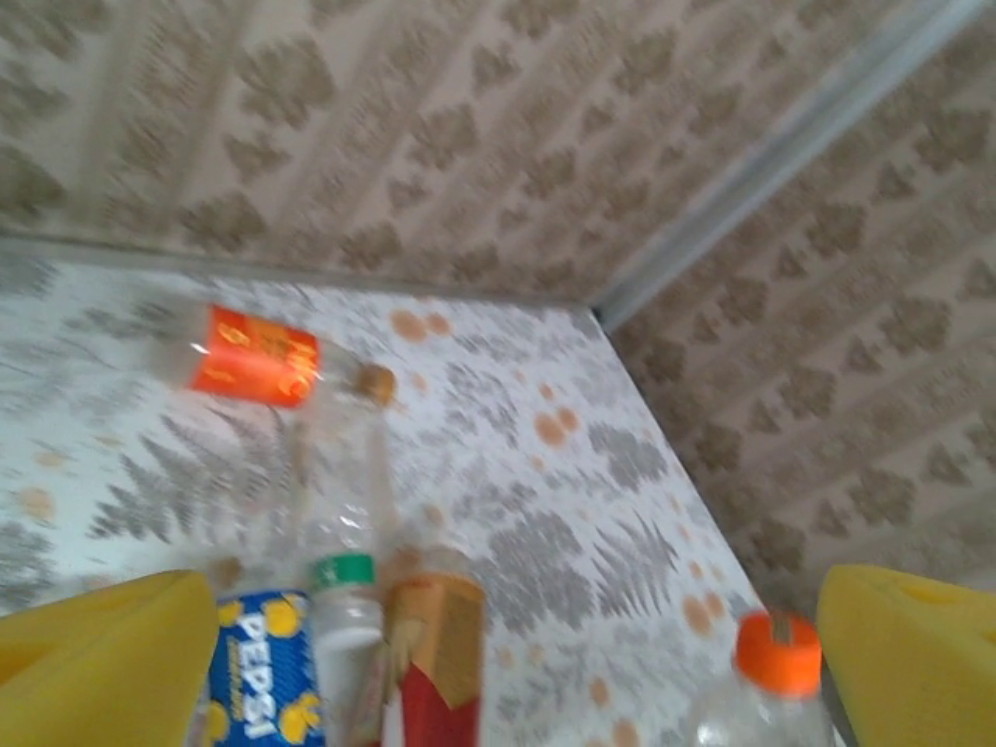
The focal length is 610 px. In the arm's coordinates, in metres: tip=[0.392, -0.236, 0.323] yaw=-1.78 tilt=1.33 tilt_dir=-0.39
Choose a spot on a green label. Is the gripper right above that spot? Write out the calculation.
Green label: pixel (336, 568)
Spot straight below the gripper: below the image
Offset right in the image ~ 0.057 m
Offset up in the image ~ 0.139 m
Image right, in the arm's axes = (cos(yaw), sin(yaw)) = (cos(-1.78), sin(-1.78)) = (-0.208, -0.978)
Image up, in the arm's axes = (-sin(yaw), cos(yaw)) = (0.978, -0.208)
Move = offset right * image right + offset up * image up = 0.057 * (-0.208, -0.978) + 0.139 * (0.978, -0.208) = (0.124, -0.085) m
Goal = tip + move = (0.392, -0.236) + (0.124, -0.085) = (0.516, -0.321) m
Distance to move = sqrt(0.124**2 + (-0.085)**2) = 0.150 m
Lined up (within 0.02 m)? 0.150 >= 0.02, so no
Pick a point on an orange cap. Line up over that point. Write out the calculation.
Orange cap: pixel (780, 662)
Spot straight below the gripper: below the image
Offset right in the image ~ 0.164 m
Offset up in the image ~ 0.045 m
Image right, in the arm's axes = (cos(yaw), sin(yaw)) = (cos(-1.78), sin(-1.78)) = (-0.208, -0.978)
Image up, in the arm's axes = (-sin(yaw), cos(yaw)) = (0.978, -0.208)
Move = offset right * image right + offset up * image up = 0.164 * (-0.208, -0.978) + 0.045 * (0.978, -0.208) = (0.010, -0.170) m
Goal = tip + move = (0.392, -0.236) + (0.010, -0.170) = (0.402, -0.406) m
Distance to move = sqrt(0.010**2 + (-0.170)**2) = 0.170 m
Lined up to begin with (within 0.02 m)? 0.170 >= 0.02, so no
